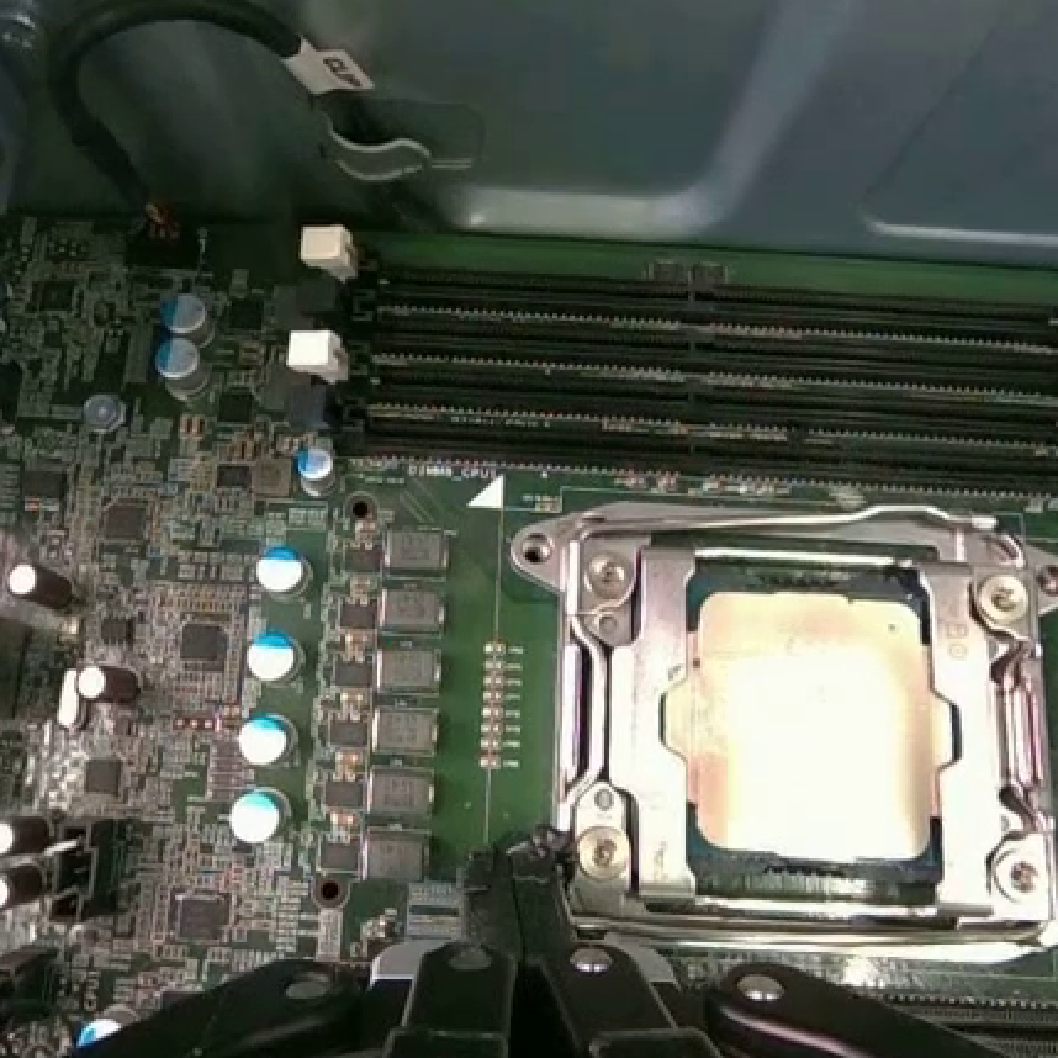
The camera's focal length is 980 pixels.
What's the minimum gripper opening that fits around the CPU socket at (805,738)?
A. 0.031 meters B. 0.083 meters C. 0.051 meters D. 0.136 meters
B.
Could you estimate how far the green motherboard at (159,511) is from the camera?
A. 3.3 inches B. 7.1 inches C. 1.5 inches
B.
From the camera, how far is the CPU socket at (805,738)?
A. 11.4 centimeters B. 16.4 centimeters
B.
